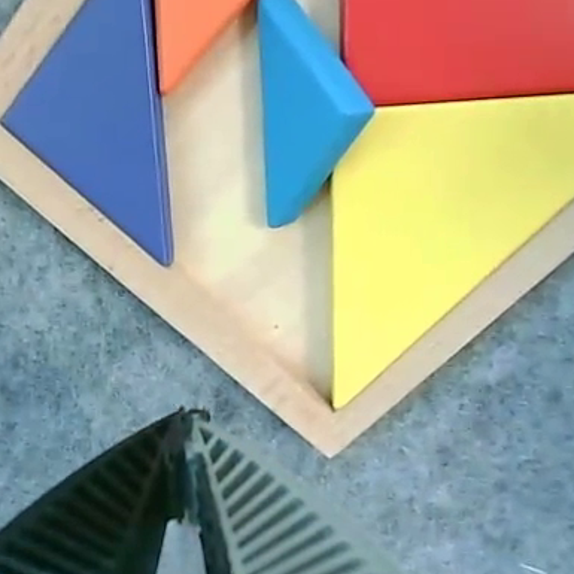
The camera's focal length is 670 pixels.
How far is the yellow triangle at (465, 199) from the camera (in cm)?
14.6
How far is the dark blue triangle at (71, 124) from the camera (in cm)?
14.9
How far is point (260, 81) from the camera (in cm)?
14.5
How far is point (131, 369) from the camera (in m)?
0.175
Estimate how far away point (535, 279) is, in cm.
14.8
